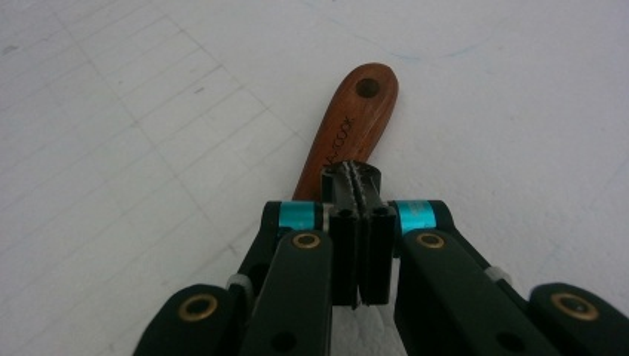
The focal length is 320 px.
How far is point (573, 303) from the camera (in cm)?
5.3
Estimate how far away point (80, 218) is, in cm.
12.6
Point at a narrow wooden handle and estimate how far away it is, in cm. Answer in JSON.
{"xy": [359, 111], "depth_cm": 10.1}
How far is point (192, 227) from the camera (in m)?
0.119
